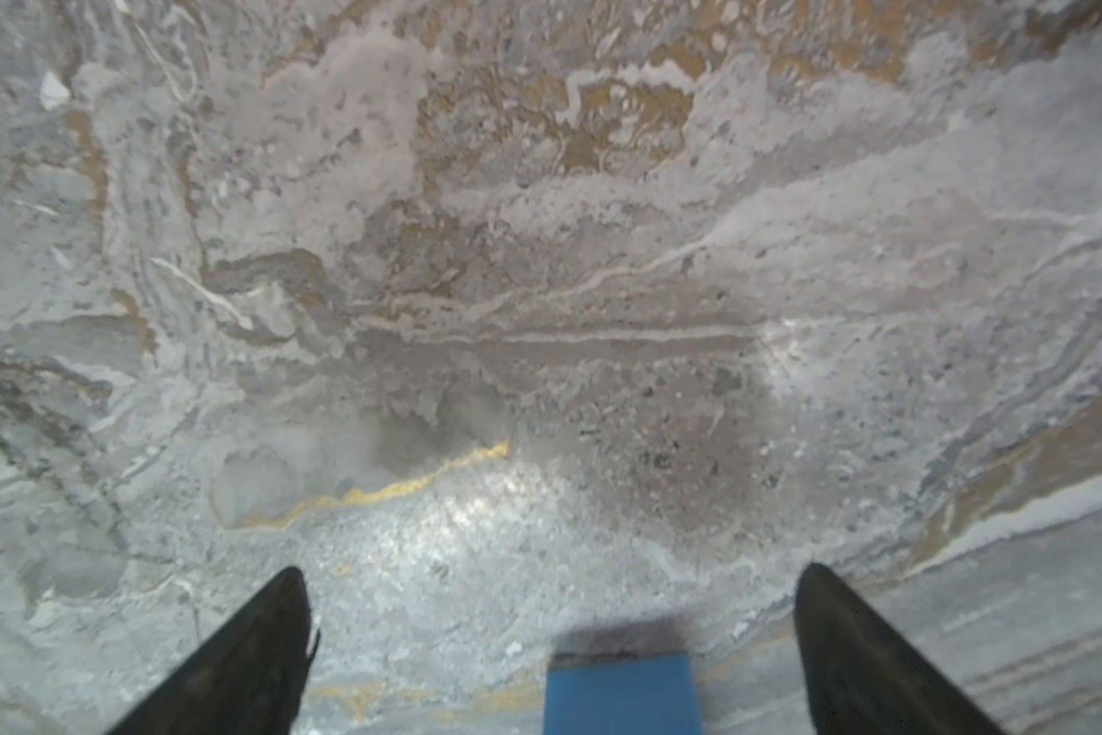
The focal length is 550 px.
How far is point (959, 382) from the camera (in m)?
0.11
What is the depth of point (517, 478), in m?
0.12
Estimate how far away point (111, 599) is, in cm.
13.1
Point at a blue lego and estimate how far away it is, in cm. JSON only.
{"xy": [623, 719], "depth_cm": 10.9}
